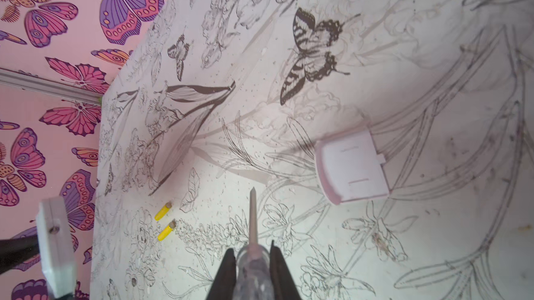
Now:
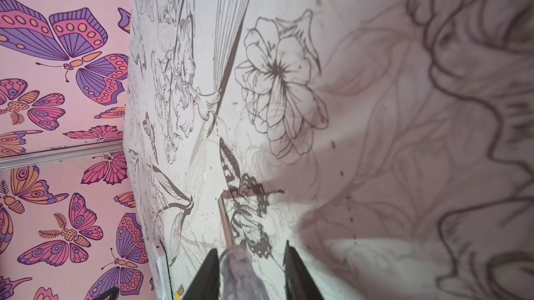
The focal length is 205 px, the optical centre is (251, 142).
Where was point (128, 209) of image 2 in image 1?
[85, 166]
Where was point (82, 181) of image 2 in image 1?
[41, 119]
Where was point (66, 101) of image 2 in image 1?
[76, 19]
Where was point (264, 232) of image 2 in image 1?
[331, 55]
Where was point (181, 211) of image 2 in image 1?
[208, 108]
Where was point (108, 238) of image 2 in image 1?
[50, 189]
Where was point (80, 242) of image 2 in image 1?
[14, 182]
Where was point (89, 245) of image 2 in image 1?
[24, 189]
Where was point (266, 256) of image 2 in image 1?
[328, 74]
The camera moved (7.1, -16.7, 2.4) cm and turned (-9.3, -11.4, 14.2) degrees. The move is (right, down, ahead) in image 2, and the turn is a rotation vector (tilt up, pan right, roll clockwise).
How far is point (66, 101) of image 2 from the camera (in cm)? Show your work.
Match in image 1: (76, 19)
Lens distortion: small, but non-square pixels can throw off triangulation
Depth by eye: about 50.6 cm
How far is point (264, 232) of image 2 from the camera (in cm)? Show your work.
Match in image 1: (331, 55)
Lens distortion: small, but non-square pixels can throw off triangulation
Depth by eye: about 12.3 cm
